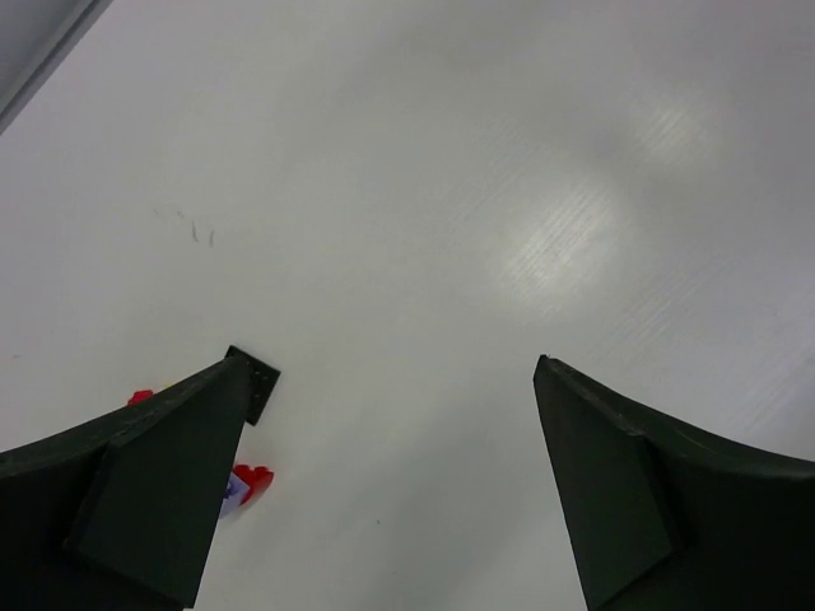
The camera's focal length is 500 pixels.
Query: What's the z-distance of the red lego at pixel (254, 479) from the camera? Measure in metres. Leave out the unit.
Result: 0.371
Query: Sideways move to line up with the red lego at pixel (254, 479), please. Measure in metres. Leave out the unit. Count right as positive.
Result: -0.111
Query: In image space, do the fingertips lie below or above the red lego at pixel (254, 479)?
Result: above
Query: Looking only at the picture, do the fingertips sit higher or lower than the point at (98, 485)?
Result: higher
